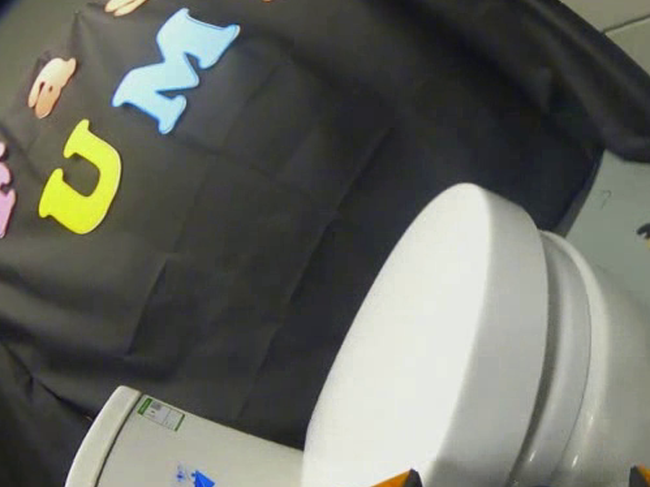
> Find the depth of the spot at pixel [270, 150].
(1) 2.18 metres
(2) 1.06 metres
(2) 1.06 metres
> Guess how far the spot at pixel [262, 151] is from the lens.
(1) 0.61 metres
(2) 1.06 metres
(2) 1.06 metres
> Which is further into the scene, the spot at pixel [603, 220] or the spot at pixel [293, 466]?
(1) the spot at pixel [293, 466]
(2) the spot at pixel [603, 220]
(2) the spot at pixel [603, 220]
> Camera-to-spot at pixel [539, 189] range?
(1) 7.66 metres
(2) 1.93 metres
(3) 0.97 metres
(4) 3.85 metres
(3) 0.97 metres
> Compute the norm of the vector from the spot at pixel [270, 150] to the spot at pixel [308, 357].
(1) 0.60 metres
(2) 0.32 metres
(1) 0.60 metres
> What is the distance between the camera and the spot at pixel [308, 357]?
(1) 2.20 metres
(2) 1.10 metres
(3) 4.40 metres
(2) 1.10 metres
